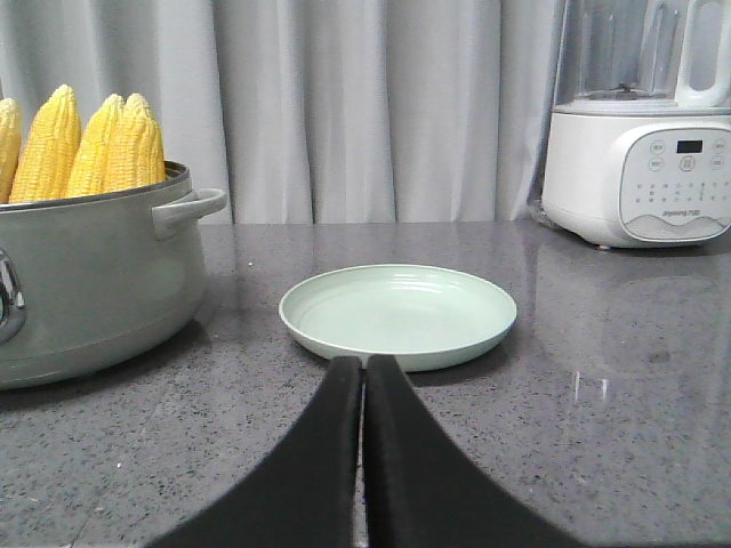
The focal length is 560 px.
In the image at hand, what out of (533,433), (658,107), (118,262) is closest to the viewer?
(533,433)

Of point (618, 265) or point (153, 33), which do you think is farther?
point (153, 33)

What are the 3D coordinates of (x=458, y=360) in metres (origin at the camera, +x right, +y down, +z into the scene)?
(0.068, 0.074, 0.402)

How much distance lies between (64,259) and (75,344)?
0.058 m

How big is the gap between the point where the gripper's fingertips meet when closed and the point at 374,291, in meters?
0.431

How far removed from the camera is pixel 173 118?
2.694ft

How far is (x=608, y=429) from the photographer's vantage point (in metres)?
0.349

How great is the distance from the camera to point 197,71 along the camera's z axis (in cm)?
79.8

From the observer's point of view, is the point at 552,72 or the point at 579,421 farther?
the point at 552,72

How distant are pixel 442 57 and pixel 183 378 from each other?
59.0 centimetres

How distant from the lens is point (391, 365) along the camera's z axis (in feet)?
0.364

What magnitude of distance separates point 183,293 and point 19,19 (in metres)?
0.591

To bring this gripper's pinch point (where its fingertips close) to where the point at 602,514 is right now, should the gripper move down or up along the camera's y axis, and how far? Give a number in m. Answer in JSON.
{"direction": "down", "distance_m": 0.098}

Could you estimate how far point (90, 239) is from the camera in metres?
0.374

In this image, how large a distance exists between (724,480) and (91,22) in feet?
2.788

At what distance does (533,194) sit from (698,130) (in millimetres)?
252

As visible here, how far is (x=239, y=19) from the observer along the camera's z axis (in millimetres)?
787

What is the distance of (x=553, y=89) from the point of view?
80.9 cm

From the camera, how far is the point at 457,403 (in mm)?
378

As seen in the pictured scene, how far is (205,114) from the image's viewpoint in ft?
2.683

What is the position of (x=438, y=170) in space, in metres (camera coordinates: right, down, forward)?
(0.114, -0.133, 0.866)

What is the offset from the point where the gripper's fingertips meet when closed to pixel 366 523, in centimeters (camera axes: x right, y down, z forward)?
(0.1, 9.9, 15.5)

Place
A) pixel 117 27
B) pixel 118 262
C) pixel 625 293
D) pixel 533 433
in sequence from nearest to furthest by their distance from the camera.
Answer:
pixel 533 433 < pixel 118 262 < pixel 625 293 < pixel 117 27

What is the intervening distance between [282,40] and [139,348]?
1.724 ft

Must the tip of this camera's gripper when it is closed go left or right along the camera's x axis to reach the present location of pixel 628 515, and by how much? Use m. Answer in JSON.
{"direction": "right", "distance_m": 0.131}

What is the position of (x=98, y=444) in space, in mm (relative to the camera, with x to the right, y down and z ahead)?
(-158, 113, 341)
